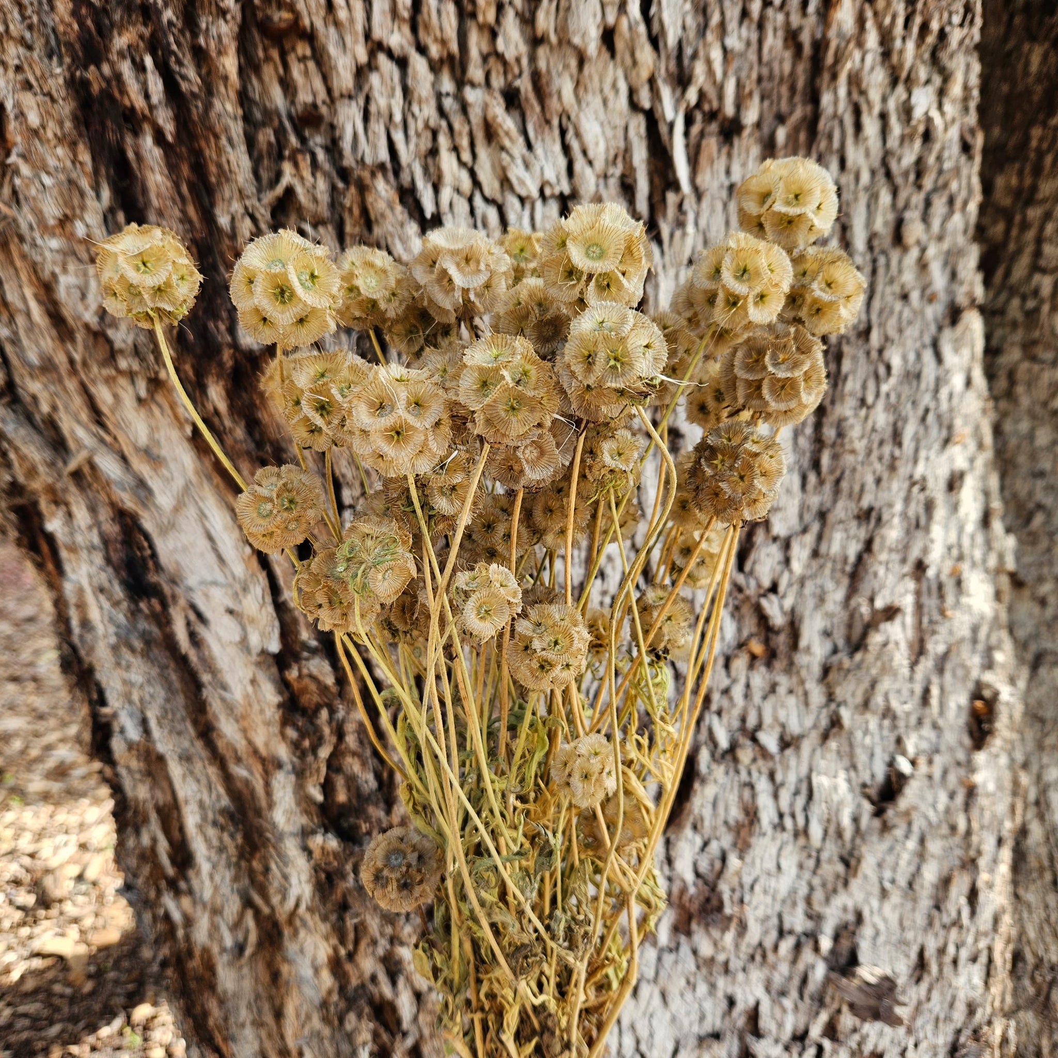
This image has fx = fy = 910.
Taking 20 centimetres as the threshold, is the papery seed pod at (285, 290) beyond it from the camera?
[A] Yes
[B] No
A
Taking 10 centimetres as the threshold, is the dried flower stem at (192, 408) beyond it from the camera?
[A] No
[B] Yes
B
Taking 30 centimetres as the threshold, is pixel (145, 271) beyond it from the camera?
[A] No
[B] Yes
A
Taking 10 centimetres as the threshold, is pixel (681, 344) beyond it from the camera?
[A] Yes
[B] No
A
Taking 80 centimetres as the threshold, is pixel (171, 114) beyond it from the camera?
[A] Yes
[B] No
B
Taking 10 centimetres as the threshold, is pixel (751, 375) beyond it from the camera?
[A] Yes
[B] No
A
